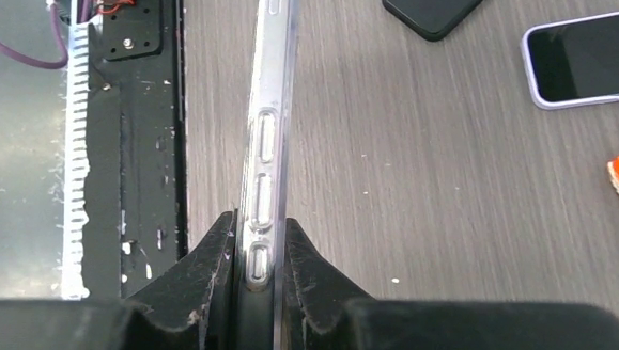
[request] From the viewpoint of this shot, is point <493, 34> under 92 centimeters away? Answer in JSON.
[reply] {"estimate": true}
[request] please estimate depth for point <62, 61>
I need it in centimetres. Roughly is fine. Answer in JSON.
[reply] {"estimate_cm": 50}
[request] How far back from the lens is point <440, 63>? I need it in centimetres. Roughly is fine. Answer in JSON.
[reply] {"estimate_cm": 44}
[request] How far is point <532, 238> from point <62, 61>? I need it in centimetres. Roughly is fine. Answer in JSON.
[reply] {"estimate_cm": 51}
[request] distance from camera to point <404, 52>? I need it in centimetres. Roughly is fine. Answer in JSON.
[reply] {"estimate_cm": 45}
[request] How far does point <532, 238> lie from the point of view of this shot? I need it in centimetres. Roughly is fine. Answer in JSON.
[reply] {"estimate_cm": 40}
